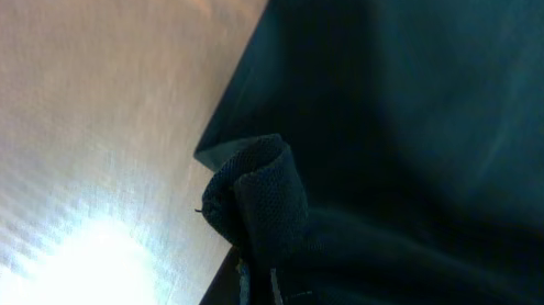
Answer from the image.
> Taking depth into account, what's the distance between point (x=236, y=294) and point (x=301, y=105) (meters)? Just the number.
0.16
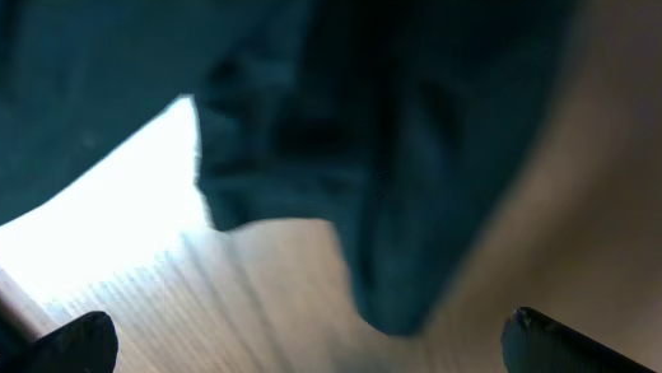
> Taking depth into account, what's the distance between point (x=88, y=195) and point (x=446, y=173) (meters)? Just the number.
0.16
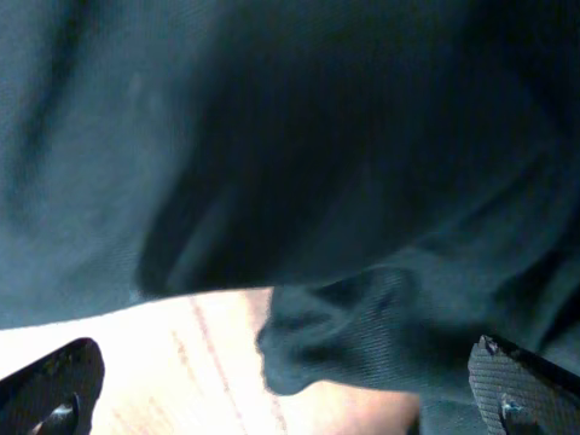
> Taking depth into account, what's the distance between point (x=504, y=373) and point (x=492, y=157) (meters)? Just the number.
0.05
